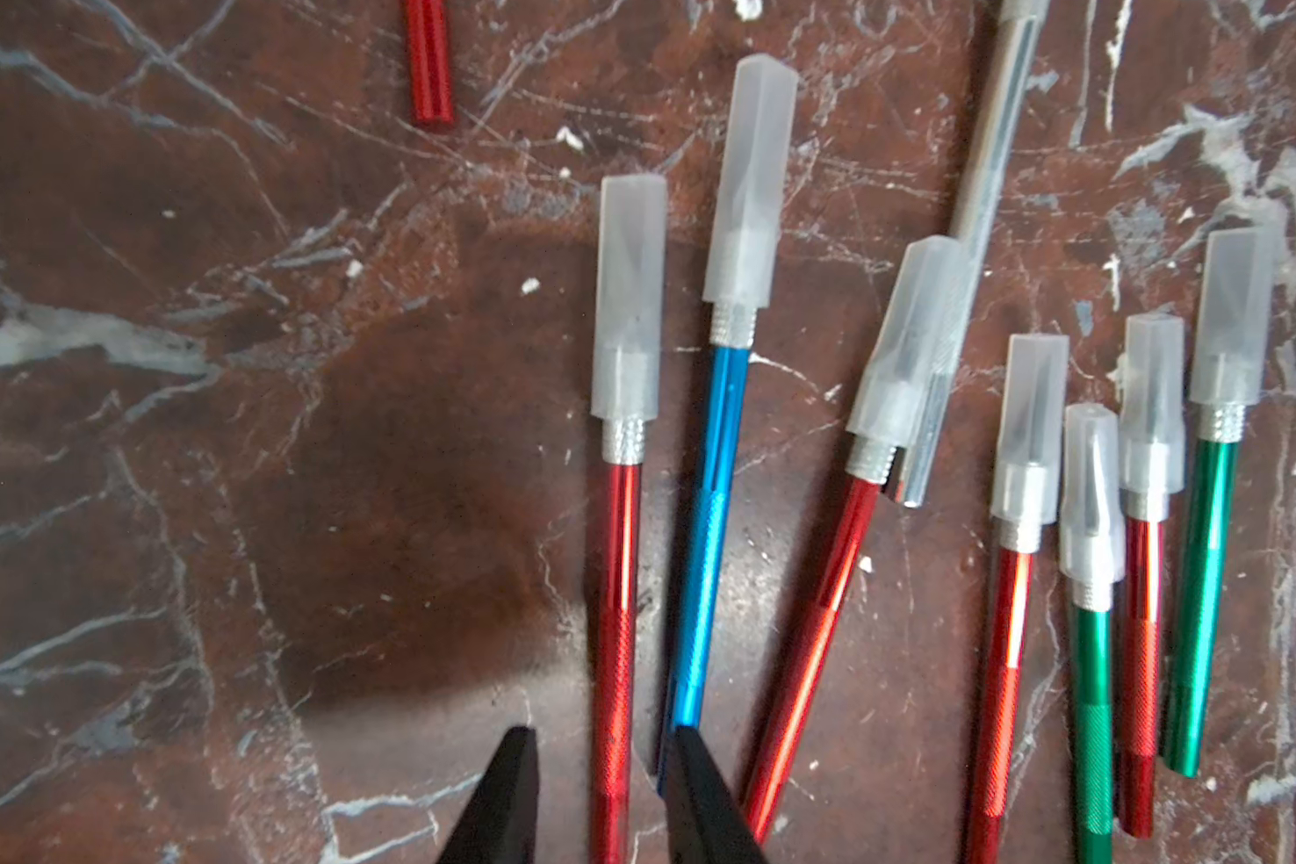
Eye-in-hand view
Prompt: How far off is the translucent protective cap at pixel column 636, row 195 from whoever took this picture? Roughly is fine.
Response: 10 centimetres.

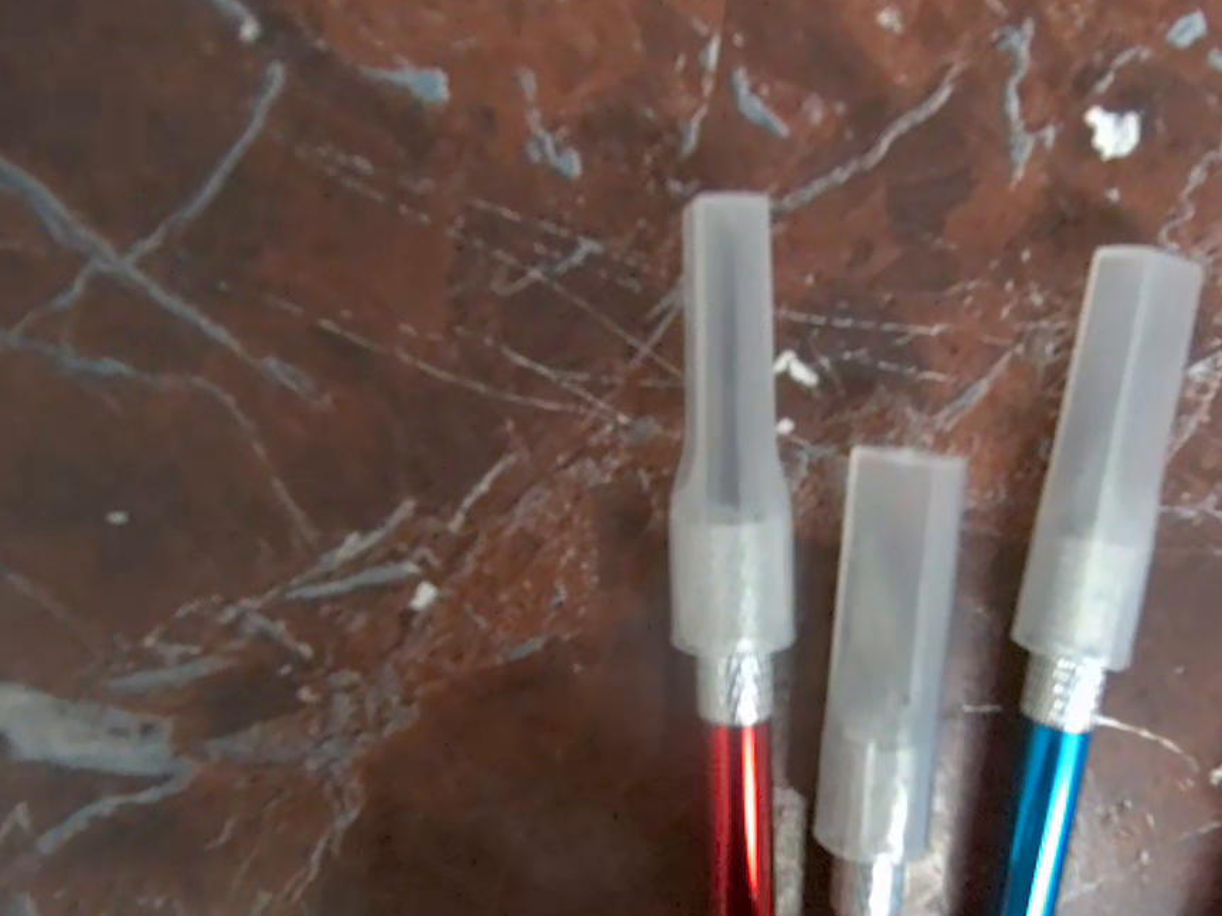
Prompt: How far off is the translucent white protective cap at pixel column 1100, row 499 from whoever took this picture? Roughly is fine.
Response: 10 centimetres.

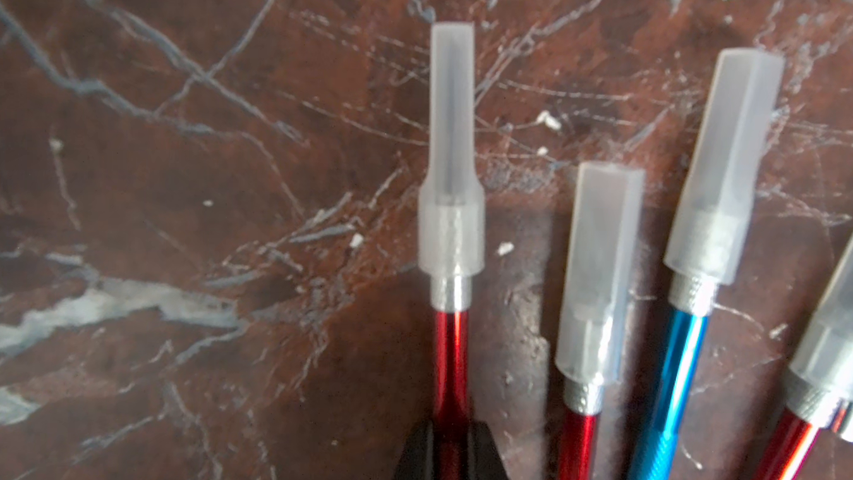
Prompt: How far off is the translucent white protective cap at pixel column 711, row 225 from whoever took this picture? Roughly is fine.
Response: 8 centimetres.

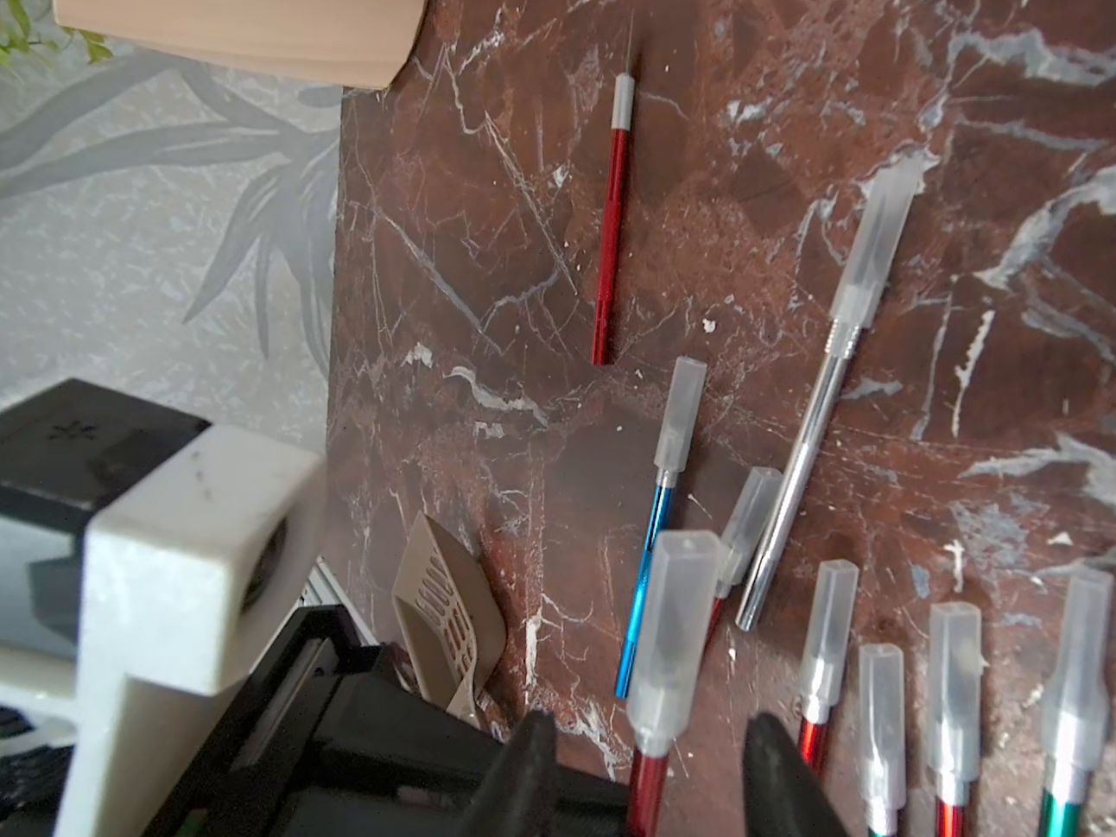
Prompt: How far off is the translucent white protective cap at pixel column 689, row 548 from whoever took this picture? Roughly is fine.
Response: 10 centimetres.

